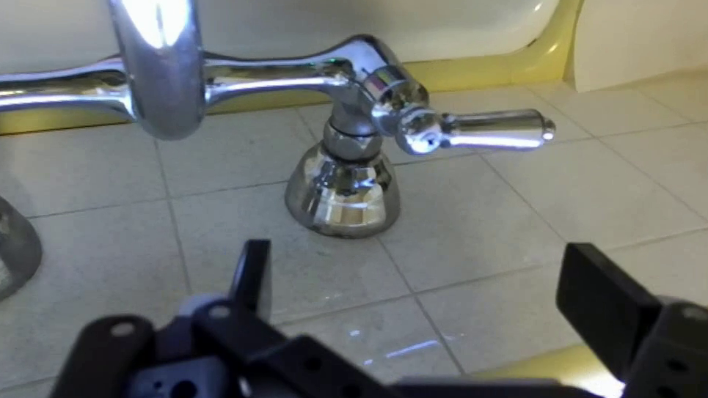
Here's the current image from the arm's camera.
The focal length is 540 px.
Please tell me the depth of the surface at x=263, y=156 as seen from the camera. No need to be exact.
It's 37 centimeters away.
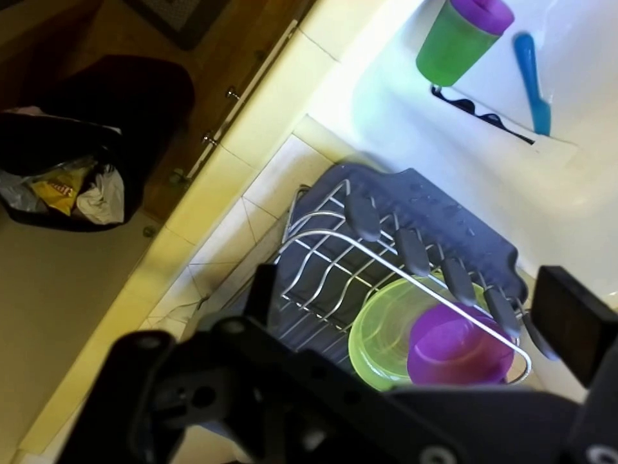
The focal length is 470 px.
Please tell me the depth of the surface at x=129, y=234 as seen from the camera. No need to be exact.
It's 133 centimeters away.
